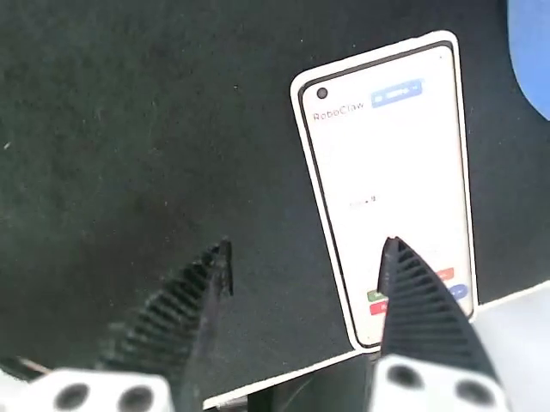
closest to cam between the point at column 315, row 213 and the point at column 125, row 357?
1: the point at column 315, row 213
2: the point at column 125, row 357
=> 2: the point at column 125, row 357
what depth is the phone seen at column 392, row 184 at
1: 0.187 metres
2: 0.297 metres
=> 1: 0.187 metres
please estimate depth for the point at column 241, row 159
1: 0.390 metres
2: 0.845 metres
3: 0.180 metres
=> 3: 0.180 metres
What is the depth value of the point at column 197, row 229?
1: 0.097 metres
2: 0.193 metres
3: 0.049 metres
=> 2: 0.193 metres
